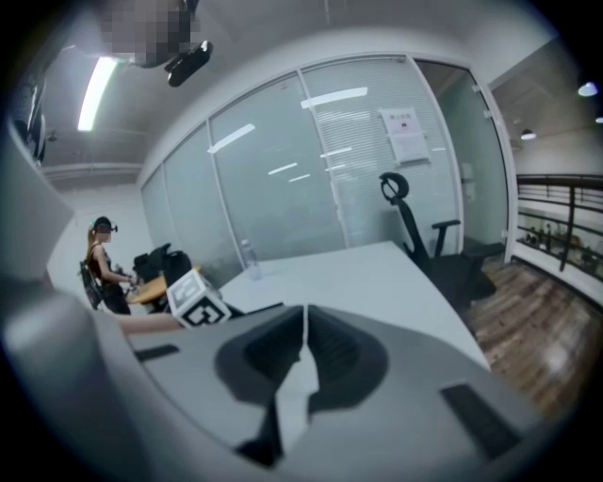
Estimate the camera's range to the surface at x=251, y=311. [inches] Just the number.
19.4
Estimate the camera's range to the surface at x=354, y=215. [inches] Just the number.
43.0
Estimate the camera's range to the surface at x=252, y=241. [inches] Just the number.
54.3
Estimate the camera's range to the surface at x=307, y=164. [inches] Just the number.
42.3
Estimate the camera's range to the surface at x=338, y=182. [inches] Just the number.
41.6
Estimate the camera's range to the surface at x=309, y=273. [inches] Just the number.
27.3
